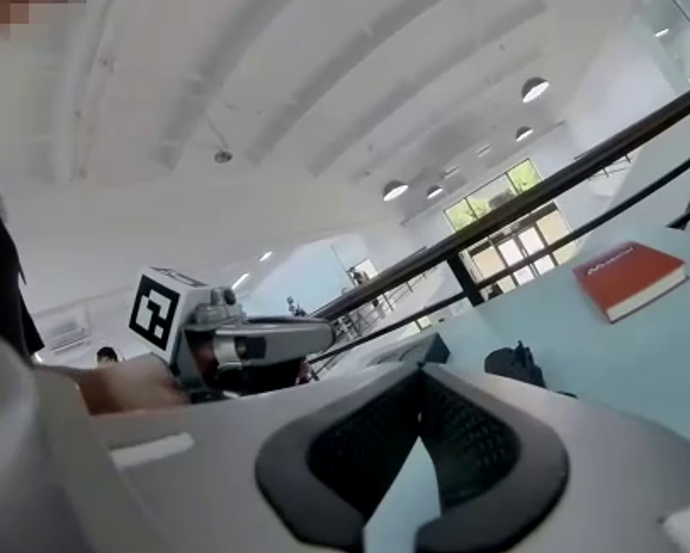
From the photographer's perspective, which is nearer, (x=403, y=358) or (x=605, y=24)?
(x=403, y=358)

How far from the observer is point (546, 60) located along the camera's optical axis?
10.018 ft

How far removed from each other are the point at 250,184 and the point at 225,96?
1896 millimetres

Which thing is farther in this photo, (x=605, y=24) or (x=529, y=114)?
(x=529, y=114)

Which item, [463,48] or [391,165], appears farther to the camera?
[391,165]

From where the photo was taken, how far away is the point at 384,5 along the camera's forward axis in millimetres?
2064

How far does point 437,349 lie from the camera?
62.4 cm

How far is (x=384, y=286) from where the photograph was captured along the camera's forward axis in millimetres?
1159

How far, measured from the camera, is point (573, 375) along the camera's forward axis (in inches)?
11.15

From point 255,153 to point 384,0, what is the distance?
292.9 centimetres

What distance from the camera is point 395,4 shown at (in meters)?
2.05

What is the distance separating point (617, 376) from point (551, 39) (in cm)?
613.9

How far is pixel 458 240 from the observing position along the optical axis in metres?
0.93

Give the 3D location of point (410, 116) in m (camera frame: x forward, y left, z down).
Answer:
(4.256, -1.128, -3.087)

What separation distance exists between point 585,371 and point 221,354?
464 millimetres

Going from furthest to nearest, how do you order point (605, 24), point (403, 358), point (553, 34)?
1. point (553, 34)
2. point (605, 24)
3. point (403, 358)

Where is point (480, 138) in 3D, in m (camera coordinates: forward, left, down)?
(5.603, -3.505, -3.729)

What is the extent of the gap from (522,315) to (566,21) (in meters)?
5.28

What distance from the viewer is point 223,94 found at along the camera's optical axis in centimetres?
268.4

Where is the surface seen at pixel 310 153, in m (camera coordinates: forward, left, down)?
(4.518, 0.727, -2.214)

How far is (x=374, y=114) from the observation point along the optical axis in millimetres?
3992

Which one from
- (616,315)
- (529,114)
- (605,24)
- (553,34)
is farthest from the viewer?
(529,114)

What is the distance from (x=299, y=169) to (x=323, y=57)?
7.693ft
